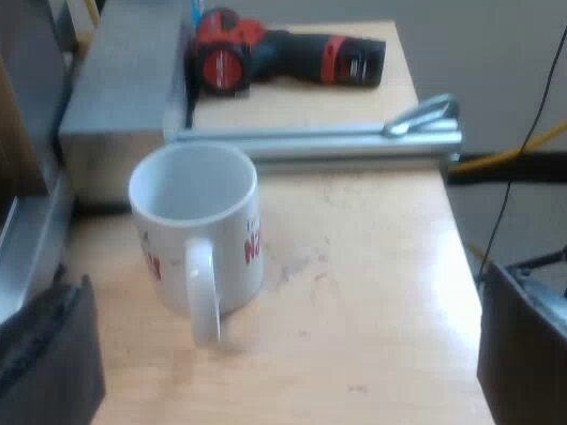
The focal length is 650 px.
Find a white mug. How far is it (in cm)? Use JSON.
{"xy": [192, 190], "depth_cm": 46.4}
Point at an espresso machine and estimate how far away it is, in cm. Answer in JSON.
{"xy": [1, 71], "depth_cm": 40.6}
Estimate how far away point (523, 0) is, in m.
1.239
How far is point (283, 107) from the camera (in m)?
0.635
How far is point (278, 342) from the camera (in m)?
0.434
